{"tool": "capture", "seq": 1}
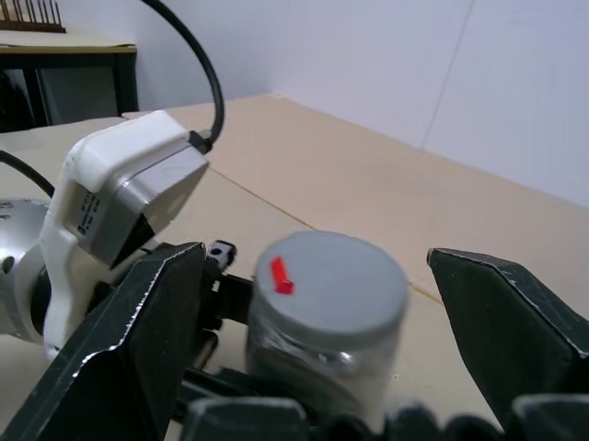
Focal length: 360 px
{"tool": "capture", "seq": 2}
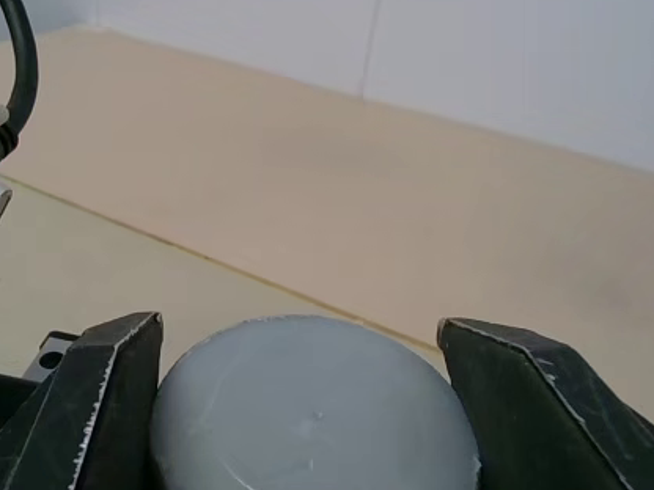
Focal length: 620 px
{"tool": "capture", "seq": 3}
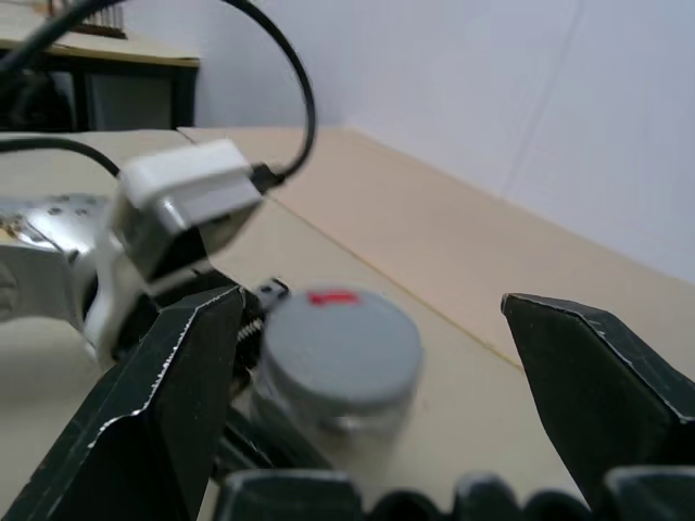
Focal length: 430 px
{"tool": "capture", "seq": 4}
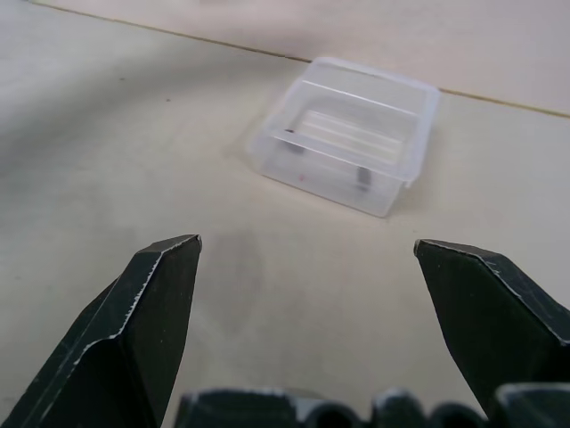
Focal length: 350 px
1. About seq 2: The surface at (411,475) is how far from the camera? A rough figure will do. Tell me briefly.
8 centimetres or so.
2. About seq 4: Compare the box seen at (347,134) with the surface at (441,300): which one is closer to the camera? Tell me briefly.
Should be the surface at (441,300).
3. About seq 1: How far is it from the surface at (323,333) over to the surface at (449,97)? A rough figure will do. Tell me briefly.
About 63 centimetres.
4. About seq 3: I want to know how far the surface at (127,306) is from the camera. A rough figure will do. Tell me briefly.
Looks like 16 centimetres.
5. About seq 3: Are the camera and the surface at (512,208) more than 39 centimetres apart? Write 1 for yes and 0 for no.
1
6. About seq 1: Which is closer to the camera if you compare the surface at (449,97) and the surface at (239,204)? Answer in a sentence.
That would be the surface at (239,204).
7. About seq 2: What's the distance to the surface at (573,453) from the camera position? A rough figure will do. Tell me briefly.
7 centimetres or so.
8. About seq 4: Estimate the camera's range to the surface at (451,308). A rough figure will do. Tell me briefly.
Somewhere near 8 centimetres.
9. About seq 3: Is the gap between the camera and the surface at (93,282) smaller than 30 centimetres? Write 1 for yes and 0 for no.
1
